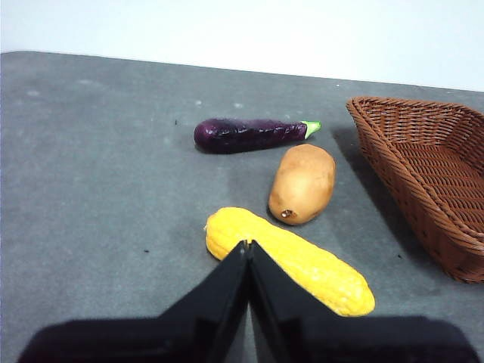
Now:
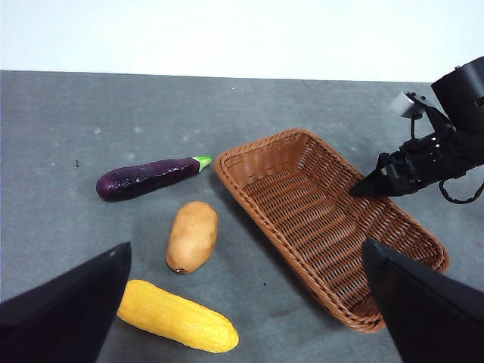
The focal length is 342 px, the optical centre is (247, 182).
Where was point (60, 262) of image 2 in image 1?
[146, 194]
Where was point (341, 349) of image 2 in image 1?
out of view
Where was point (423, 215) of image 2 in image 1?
out of view
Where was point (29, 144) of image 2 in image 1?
[132, 104]
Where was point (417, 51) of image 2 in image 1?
out of view
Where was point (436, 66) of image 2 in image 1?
out of view
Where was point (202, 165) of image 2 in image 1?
[309, 130]
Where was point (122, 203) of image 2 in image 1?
[219, 156]
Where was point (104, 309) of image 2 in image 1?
on the gripper
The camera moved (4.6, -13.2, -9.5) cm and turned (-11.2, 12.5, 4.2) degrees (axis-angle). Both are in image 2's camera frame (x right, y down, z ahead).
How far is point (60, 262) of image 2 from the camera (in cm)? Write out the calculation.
In image 1: (146, 194)
Lens distortion: small
Without the rotation = (146, 194) rotated by (11.2, -12.5, -4.2) degrees = (55, 136)
Shift in y = 136 - 262 = -126 px
Pixels from centre = 136 - 182 = -46 px
Depth = (focal length * move down - pixels from centre * move ahead) / shift = (342 * (-13.2) - (-46) * (-9.5)) / (-126) = (-4514.4 - 437) / (-126) = -4951.4 / (-126) = 39.3 cm
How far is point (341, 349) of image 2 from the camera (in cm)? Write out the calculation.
In image 1: out of view, so can't triangulate
Depth by eye ≈ 38.8 cm
